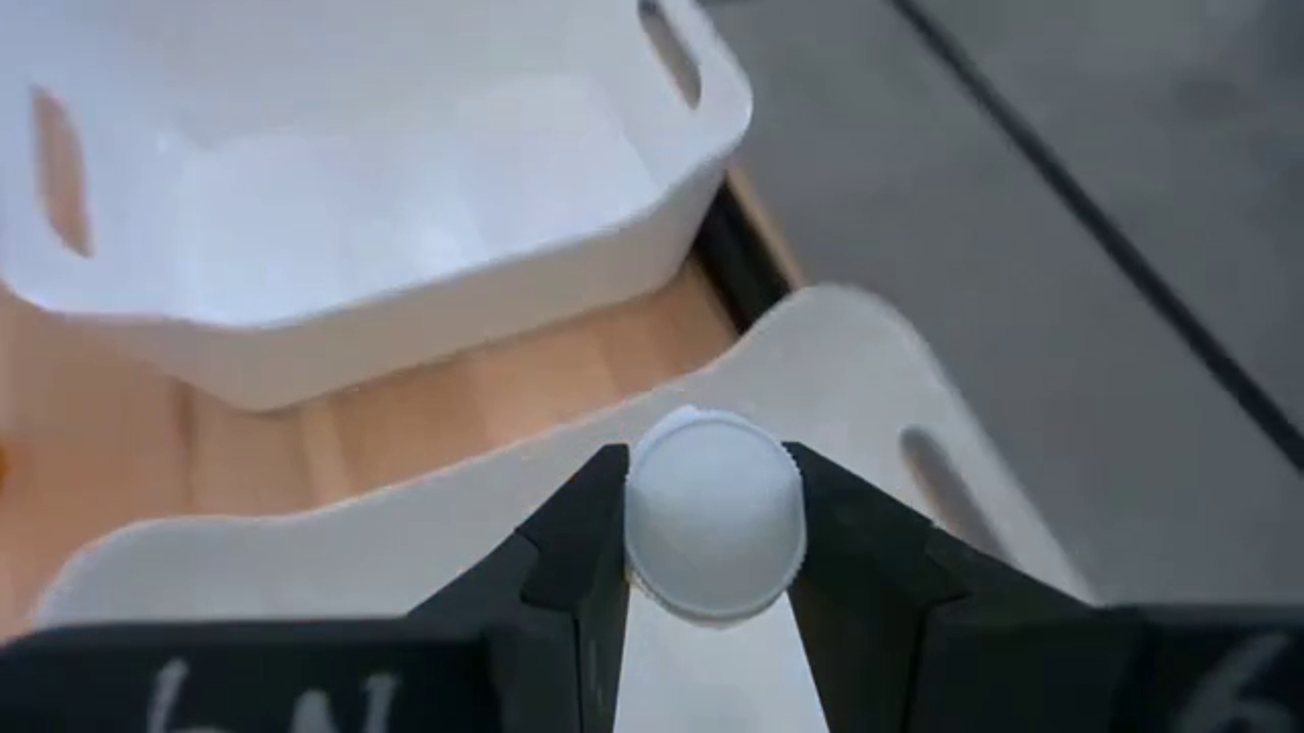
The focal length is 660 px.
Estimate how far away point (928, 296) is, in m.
1.11
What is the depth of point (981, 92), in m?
1.38
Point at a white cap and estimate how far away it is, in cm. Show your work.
Pixel: (714, 485)
Opposite edges: (716, 412), (716, 619)
Size in the image = 619 − 412 = 207 px
Real size ≈ 2.9 cm
Depth = focal length × real size ÷ size in the image = 660 × 2.9 ÷ 207 = 9.2 cm
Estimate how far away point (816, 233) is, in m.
1.15
